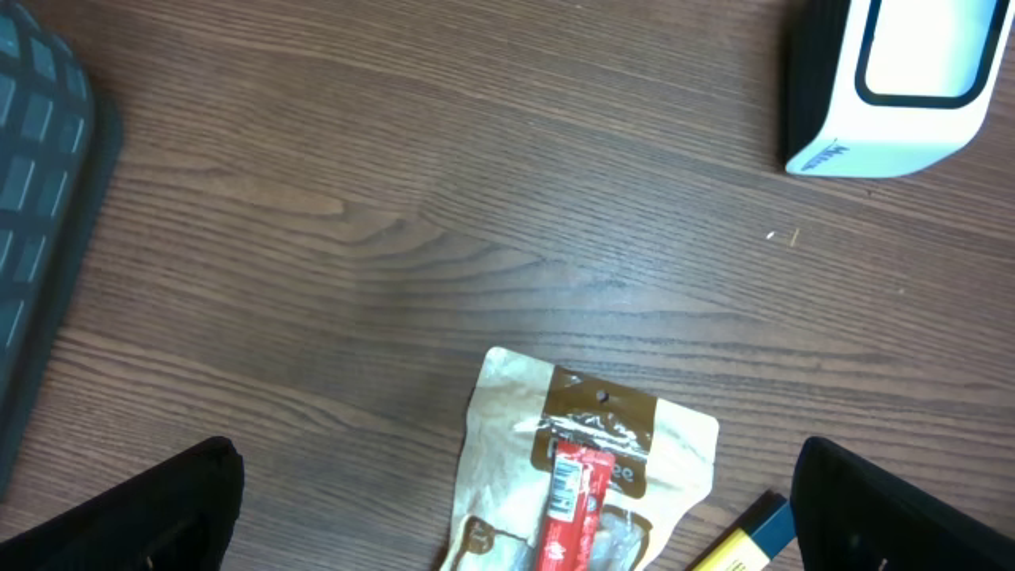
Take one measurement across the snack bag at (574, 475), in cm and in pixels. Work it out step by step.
Real size: about 15.1 cm
Edge pixels: (461, 457), (704, 497)
Size in pixels = sqrt((704 - 461)^2 + (497 - 457)^2) = 246 px
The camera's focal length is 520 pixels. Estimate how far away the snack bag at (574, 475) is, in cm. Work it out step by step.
Depth = focal length * real size / size in pixels = 520 * 15.1 / 246 = 31.9 cm
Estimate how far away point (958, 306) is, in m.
0.337
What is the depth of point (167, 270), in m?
0.324
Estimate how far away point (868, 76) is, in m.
0.272
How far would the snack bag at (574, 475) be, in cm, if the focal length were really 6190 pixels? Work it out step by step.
Depth = focal length * real size / size in pixels = 6190 * 15.1 / 246 = 380.0 cm
